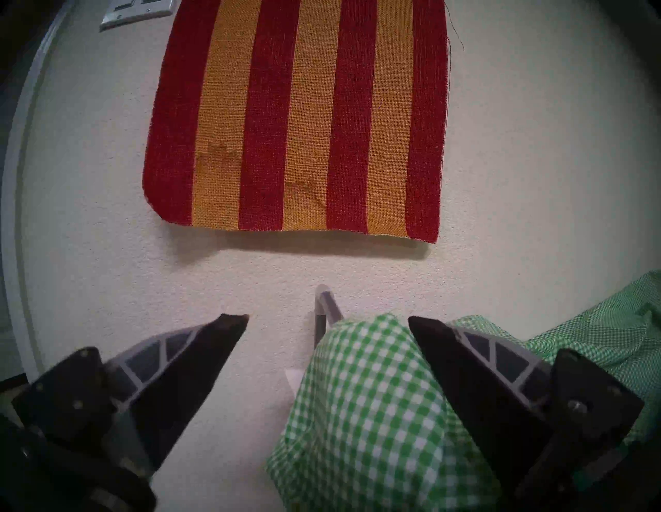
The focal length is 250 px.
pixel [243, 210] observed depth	27 cm.
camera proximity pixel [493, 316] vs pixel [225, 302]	Pixel [225, 302].
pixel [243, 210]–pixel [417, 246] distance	22 cm.
